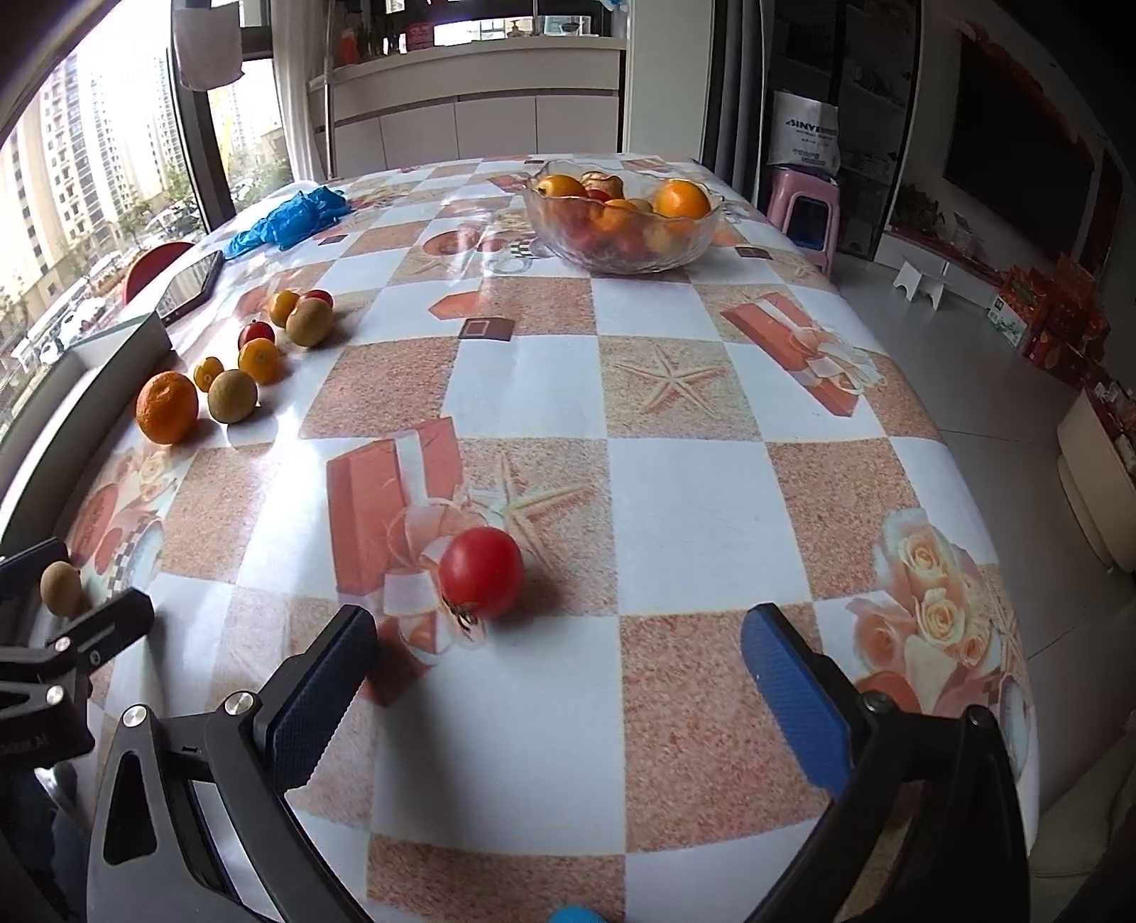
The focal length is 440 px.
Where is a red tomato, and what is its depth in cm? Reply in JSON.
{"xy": [479, 569], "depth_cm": 10.4}
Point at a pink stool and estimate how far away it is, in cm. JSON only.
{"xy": [802, 203], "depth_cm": 117.3}
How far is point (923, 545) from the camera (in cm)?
11.9
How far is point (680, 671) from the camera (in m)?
0.106
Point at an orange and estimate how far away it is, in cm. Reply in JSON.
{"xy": [680, 197], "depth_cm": 20.7}
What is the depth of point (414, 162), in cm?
122.3
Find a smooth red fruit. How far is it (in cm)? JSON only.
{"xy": [254, 331], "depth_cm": 18.4}
